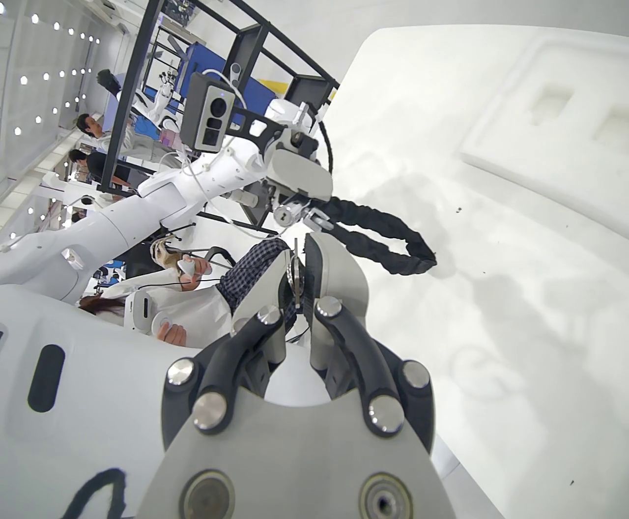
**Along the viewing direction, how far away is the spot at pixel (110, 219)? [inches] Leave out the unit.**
15.8

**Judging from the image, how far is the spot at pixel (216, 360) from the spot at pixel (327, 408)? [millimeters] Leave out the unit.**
34

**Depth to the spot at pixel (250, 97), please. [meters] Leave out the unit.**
1.855

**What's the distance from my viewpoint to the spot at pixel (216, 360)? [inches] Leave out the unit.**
2.7

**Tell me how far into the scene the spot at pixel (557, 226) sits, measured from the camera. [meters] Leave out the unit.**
0.281

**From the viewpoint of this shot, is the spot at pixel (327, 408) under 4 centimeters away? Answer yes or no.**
no

